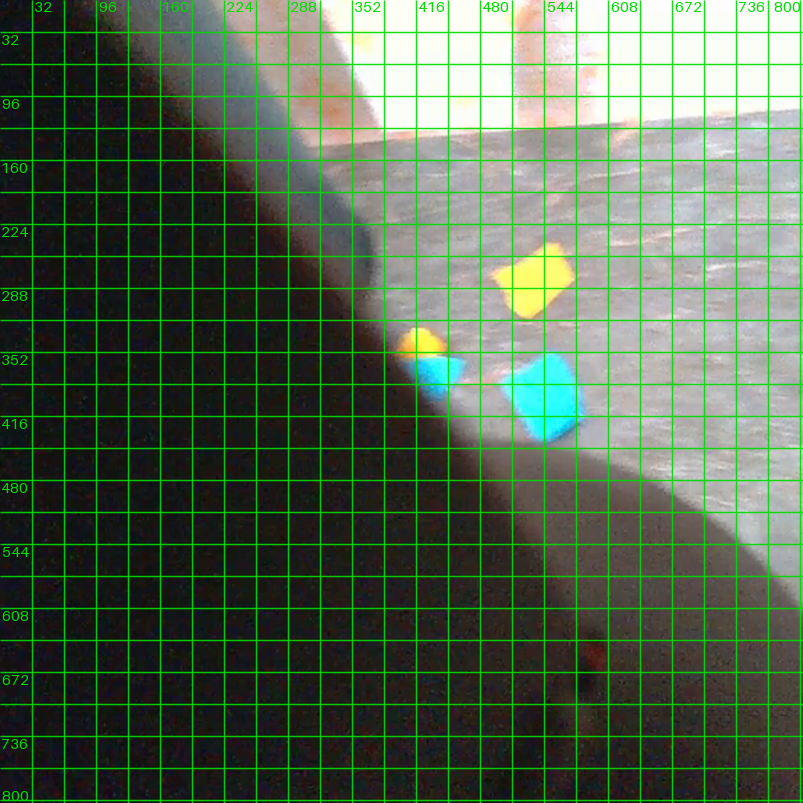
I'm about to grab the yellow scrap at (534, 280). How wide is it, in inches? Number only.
2.0

